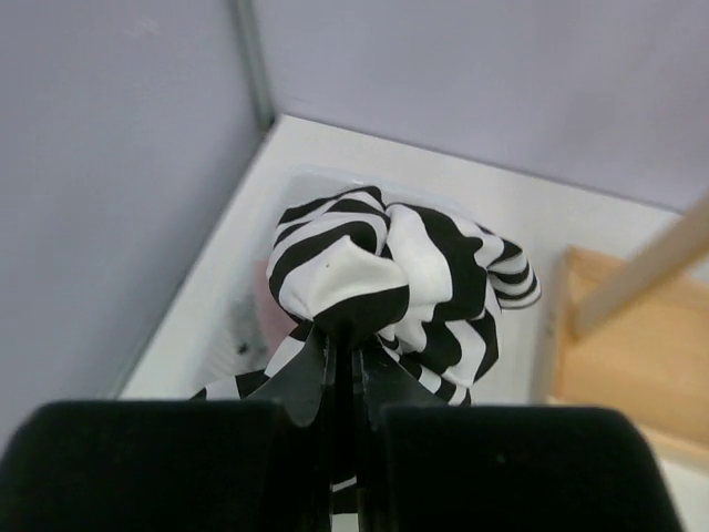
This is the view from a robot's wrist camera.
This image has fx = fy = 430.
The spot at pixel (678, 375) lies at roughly 22 inches from the camera.
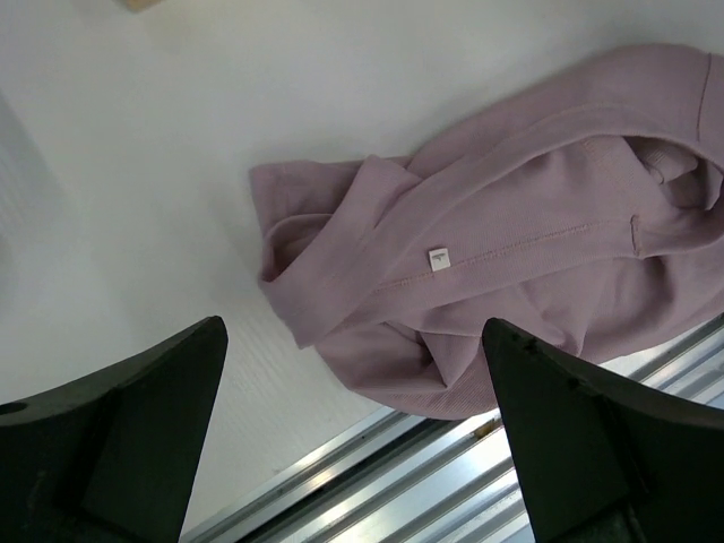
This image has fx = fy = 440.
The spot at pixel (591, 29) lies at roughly 12 inches from the camera.
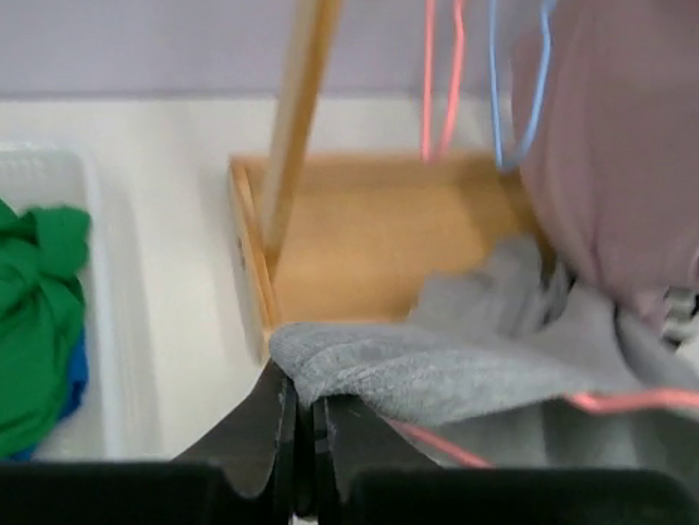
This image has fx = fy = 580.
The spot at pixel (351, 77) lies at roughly 32 inches from the camera.
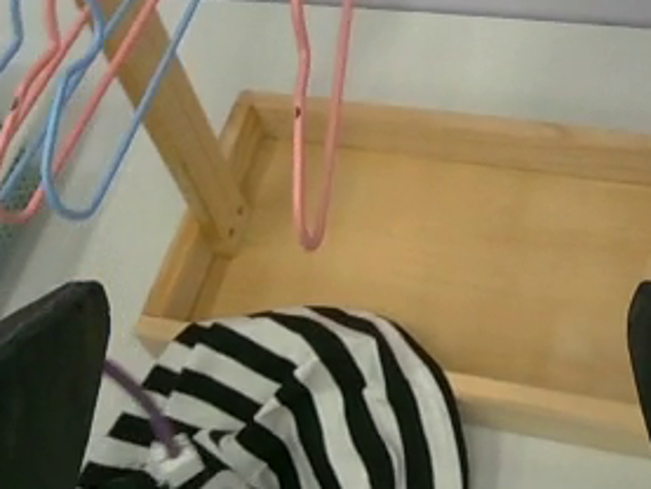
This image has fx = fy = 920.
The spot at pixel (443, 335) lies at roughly 27 inches from the camera.
